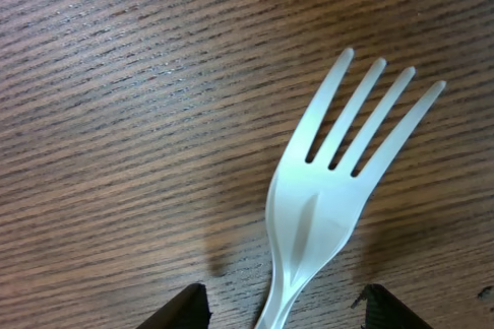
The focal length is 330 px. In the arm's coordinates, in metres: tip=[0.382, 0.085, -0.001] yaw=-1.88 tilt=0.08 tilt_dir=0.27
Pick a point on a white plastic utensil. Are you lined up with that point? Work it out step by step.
White plastic utensil: at (318, 197)
Spot straight below the gripper: (286, 284)
Gap right in the picture: about 0.009 m
Gap up in the picture: about 0.029 m
Picture right, in the arm's axes = (cos(yaw), sin(yaw)) = (cos(-1.88), sin(-1.88)) = (-0.304, -0.953)
Picture up, in the arm's axes = (-sin(yaw), cos(yaw)) = (0.953, -0.304)
Move = gap right * picture right + gap up * picture up = 0.009 * (-0.304, -0.953) + 0.029 * (0.953, -0.304) = (0.025, -0.017) m
Target = tip + move = (0.382, 0.085) + (0.025, -0.017) = (0.407, 0.068) m
Distance to move = sqrt(0.025^2 + (-0.017)^2) = 0.030 m
Lined up (within 0.02 m)? 0.030 >= 0.02, so no
